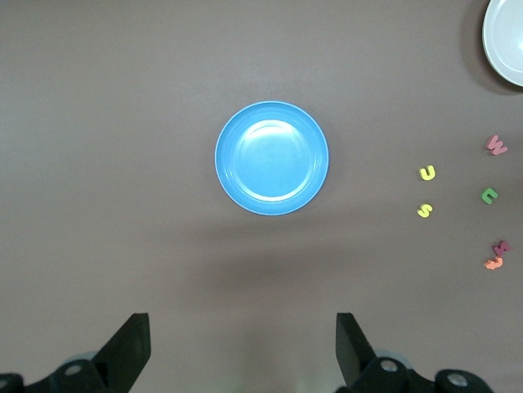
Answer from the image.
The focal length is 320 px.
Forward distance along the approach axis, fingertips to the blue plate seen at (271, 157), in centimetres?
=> 41.5 centimetres
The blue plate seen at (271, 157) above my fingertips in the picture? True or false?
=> True
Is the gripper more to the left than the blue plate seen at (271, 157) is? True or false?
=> True
